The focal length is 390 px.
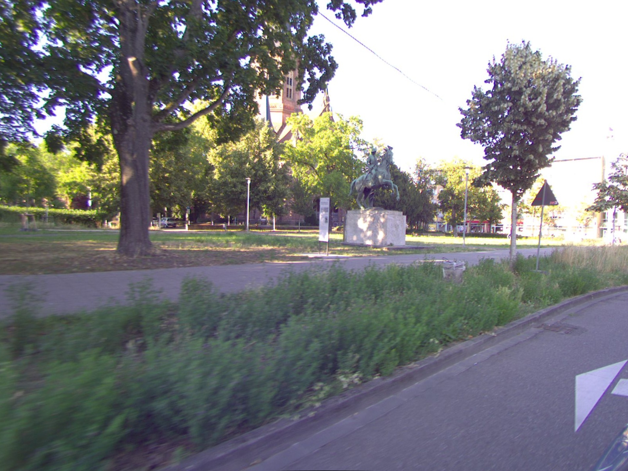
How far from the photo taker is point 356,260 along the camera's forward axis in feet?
41.7

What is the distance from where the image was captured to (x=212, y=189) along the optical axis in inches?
1656

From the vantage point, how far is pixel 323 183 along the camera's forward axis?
49710 millimetres

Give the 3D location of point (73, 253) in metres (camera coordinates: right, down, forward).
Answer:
(-6.79, 0.48, 11.26)

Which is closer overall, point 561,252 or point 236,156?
point 561,252

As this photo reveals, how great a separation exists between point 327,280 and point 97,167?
14138 millimetres

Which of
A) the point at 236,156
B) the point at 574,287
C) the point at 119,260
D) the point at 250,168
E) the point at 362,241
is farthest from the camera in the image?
the point at 250,168

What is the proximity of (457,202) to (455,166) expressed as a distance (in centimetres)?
648

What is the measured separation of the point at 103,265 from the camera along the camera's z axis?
8995 mm

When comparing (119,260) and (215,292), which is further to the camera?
(119,260)

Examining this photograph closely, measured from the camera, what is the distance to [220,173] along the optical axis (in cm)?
3969

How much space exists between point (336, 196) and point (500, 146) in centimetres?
4332

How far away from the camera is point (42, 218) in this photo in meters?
38.4

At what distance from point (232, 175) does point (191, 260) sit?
31568 mm

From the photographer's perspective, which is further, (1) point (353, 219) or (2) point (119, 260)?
(1) point (353, 219)

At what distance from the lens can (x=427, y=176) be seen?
71235mm

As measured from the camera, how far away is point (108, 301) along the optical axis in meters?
5.87

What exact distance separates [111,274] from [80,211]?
38.5 m

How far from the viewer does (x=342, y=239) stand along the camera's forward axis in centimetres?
2185

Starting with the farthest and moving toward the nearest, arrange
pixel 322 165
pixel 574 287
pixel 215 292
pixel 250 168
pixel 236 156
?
pixel 322 165, pixel 250 168, pixel 236 156, pixel 574 287, pixel 215 292

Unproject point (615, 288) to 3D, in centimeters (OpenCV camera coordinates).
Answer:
(791, 134, 998)

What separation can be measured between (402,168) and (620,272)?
52503 millimetres

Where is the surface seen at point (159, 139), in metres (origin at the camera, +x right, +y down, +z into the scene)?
(-7.08, -4.22, 18.03)
